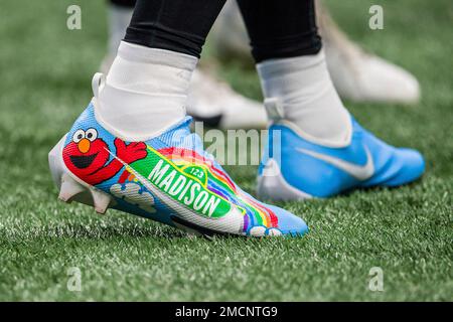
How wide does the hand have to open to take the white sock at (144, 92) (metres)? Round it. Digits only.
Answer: 0.09
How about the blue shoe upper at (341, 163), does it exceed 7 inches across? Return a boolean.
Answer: false
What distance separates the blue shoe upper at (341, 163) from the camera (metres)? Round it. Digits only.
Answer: 1.57
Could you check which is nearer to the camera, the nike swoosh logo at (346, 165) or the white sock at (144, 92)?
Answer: white sock
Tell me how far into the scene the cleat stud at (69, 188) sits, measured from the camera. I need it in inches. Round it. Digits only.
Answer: 51
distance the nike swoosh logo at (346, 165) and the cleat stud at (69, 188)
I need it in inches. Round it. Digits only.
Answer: 17
